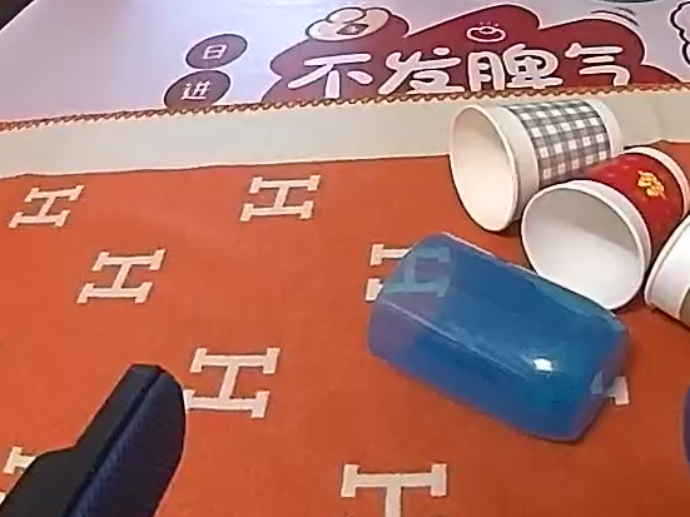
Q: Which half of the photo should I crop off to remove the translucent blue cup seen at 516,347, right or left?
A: Right
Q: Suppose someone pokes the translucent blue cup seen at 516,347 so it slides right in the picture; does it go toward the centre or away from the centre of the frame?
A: Away from the centre
